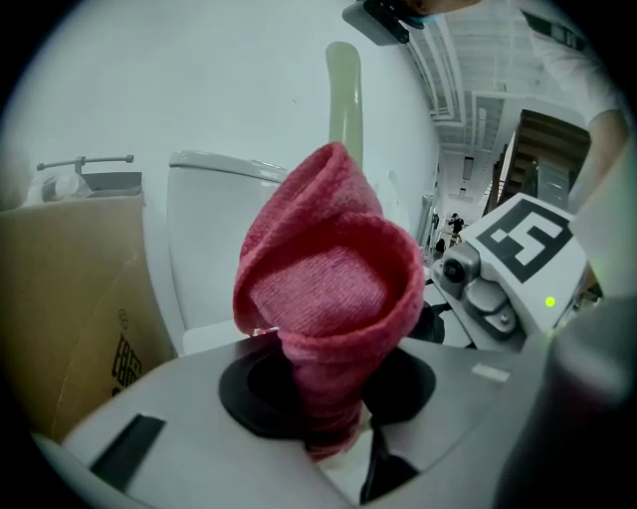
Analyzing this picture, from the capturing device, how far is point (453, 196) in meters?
4.221

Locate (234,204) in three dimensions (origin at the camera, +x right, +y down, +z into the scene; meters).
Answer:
(-0.148, -0.085, 0.235)

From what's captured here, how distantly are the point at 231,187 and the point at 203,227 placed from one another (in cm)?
8.2

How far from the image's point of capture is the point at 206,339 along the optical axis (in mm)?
206

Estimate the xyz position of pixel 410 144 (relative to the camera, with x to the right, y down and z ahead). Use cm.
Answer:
(89.6, -107.0, 115.6)

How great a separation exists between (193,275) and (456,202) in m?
6.755

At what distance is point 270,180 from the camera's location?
266 mm

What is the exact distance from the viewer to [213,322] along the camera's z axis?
25.9 cm

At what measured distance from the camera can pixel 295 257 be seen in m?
0.067

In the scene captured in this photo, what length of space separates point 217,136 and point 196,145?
0.064 meters

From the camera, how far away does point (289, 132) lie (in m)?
0.447

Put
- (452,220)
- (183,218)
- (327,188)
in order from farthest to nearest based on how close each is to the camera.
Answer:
(452,220), (183,218), (327,188)

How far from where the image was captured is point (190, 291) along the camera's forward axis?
221mm

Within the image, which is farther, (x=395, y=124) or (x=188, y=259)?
(x=395, y=124)

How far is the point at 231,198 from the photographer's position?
9.00 inches

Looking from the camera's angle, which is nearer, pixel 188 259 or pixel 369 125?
pixel 188 259

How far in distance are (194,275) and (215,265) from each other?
4.2 cm

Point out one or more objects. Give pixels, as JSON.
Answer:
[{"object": "cardboard box", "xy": [70, 299]}, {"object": "pink cloth", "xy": [328, 289]}, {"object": "toilet brush", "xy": [344, 88]}]
